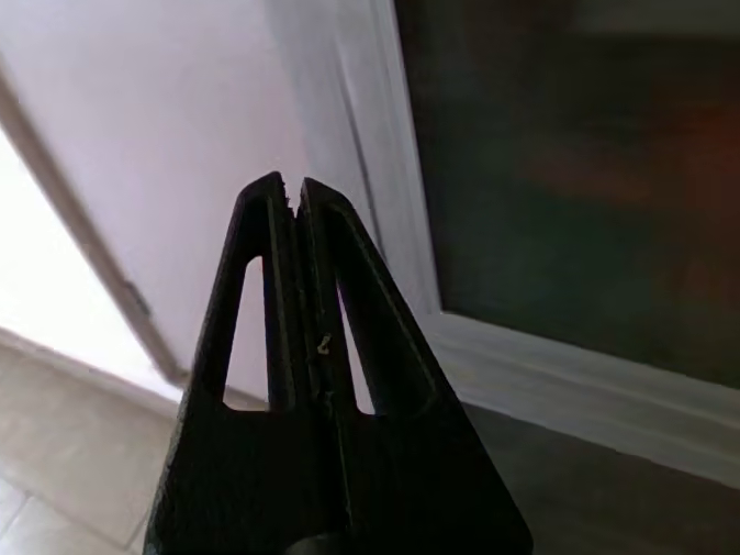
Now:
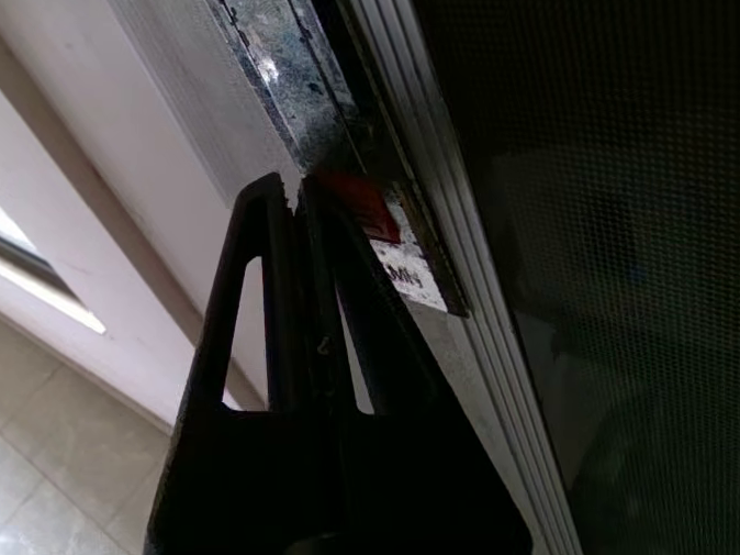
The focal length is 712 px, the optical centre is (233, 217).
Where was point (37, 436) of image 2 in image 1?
out of view
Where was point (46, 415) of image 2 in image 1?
out of view
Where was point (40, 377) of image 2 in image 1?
out of view
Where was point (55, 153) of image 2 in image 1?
out of view
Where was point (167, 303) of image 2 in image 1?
[24, 152]
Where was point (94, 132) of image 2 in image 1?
out of view
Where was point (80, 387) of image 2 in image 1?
out of view
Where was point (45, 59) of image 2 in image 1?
out of view
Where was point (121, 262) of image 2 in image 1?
out of view
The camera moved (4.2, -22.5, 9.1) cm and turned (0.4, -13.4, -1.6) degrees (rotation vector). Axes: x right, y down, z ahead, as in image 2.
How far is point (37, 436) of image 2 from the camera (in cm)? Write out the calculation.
In image 1: out of view, so can't triangulate
Depth by eye ≈ 213.6 cm
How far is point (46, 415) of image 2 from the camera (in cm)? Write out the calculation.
In image 1: out of view, so can't triangulate
Depth by eye ≈ 218.6 cm
